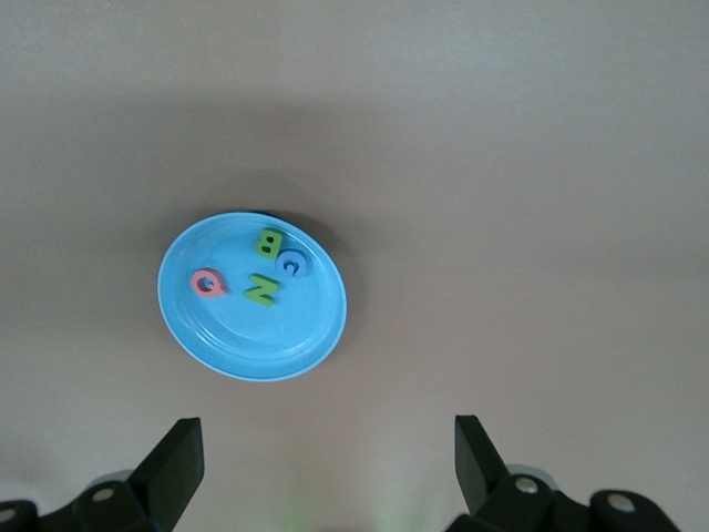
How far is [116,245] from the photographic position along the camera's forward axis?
0.46 m

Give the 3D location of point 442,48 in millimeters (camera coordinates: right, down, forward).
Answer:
(74, -191, 371)

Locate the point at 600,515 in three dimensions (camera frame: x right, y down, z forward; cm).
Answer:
(5.3, 5.4, 9.2)

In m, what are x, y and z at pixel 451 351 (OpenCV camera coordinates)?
(0.108, 0.096, 0.491)

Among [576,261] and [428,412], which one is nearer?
[576,261]

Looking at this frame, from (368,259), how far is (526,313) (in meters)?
0.18

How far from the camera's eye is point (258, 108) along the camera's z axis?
0.40 metres

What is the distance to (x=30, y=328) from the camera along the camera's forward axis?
502 millimetres

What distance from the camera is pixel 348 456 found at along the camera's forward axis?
22.09 inches

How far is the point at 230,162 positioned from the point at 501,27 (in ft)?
0.89

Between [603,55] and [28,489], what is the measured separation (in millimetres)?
883

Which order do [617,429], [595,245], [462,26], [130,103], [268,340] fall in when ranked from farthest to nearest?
[617,429]
[268,340]
[595,245]
[130,103]
[462,26]

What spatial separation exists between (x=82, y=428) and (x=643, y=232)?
71.0 centimetres

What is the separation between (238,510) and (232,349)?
28.5 cm

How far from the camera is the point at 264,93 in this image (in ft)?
1.28

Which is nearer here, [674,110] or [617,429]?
[674,110]

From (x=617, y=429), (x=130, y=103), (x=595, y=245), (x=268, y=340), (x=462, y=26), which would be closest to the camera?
(x=462, y=26)

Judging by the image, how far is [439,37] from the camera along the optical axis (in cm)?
36.7

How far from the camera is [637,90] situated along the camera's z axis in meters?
0.38

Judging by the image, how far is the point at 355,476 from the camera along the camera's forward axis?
0.57 metres

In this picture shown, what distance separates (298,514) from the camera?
611 mm

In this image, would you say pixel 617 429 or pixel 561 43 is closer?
pixel 561 43

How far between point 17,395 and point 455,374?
0.55 meters
